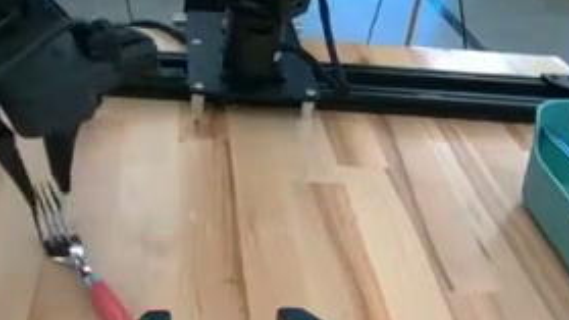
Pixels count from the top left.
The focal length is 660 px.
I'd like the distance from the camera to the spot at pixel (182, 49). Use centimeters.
71.1
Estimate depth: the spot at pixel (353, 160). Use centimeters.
60.6
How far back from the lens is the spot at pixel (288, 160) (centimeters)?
58.9
